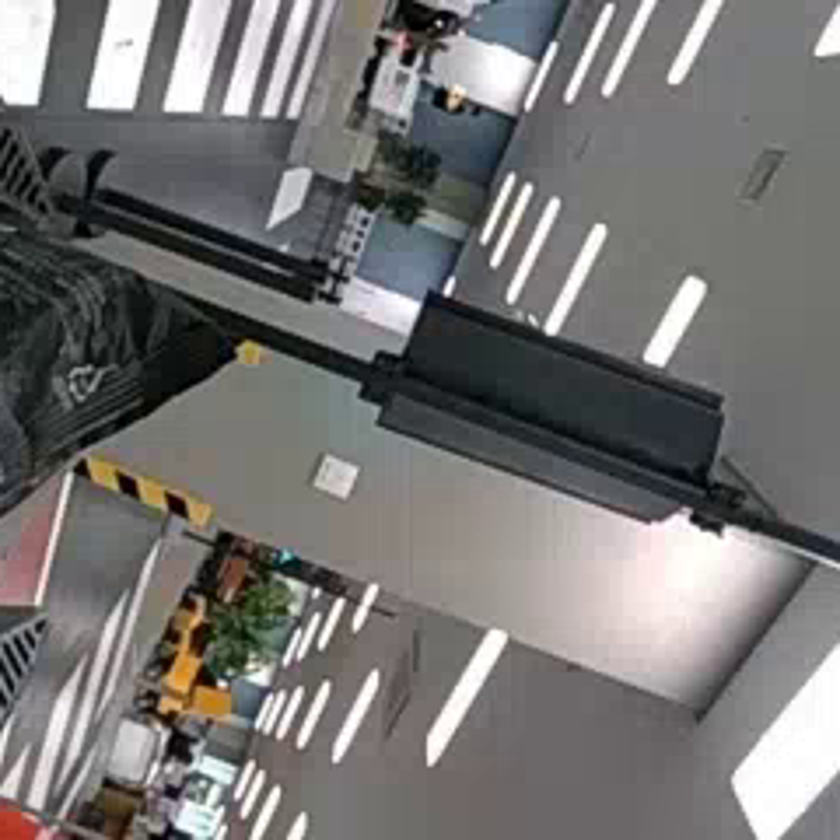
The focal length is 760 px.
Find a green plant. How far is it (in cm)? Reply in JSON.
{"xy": [250, 621], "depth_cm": 836.4}
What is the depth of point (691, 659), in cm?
262.1
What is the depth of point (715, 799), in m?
2.434
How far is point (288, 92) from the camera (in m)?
5.923
